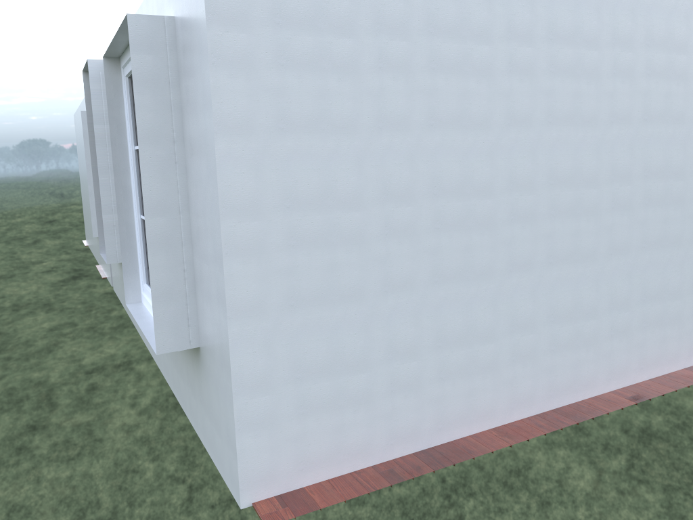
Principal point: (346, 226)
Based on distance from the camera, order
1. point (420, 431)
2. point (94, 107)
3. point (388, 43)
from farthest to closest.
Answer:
1. point (94, 107)
2. point (420, 431)
3. point (388, 43)

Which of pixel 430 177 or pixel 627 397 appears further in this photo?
pixel 627 397

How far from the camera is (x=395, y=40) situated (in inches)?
132

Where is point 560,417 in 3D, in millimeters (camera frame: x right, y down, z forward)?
(1443, 1290, 4049)

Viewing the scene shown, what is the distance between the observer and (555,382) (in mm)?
4163

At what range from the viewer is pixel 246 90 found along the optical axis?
9.83 ft

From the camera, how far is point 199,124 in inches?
126

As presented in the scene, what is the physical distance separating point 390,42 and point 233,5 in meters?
0.90

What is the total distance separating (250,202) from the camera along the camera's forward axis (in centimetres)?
306

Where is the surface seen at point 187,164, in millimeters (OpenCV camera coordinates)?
(-946, -366, 3557)

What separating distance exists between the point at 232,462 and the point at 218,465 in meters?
0.39

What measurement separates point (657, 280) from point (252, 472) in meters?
3.30

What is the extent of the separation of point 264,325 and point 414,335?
37.7 inches

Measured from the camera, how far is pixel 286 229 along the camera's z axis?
3.16 metres

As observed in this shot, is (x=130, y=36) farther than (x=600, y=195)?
No

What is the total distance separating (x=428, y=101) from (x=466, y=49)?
16.4 inches

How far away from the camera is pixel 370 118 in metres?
3.33

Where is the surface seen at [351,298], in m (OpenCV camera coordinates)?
(0.03, 0.41, 3.38)

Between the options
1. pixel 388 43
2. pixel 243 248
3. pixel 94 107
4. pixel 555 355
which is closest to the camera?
pixel 243 248

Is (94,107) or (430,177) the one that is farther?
(94,107)

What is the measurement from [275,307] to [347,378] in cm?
62

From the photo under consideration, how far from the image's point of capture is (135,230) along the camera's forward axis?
4.90 meters

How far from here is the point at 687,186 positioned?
15.2 feet
